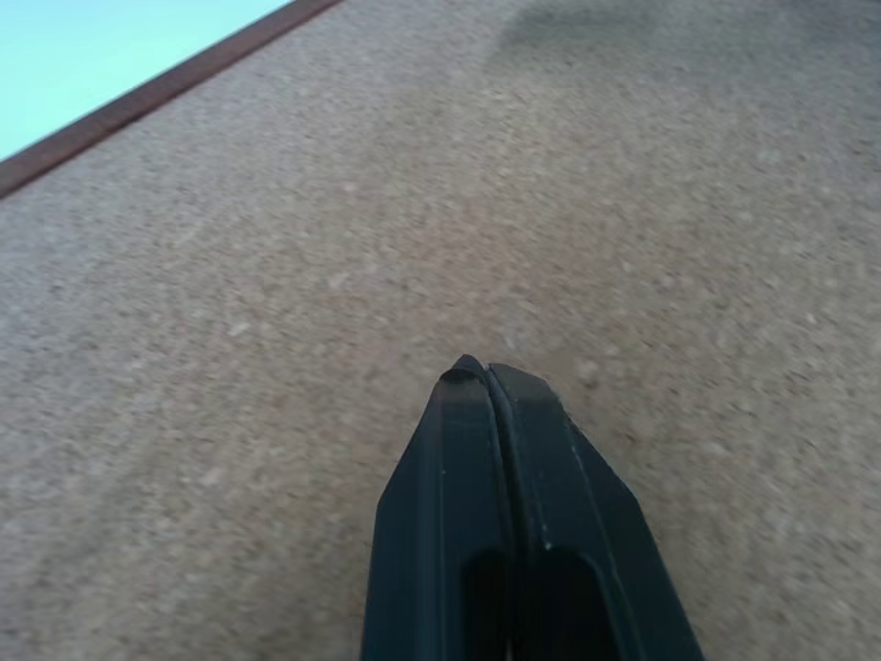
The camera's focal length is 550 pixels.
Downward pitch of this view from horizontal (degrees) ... 52°
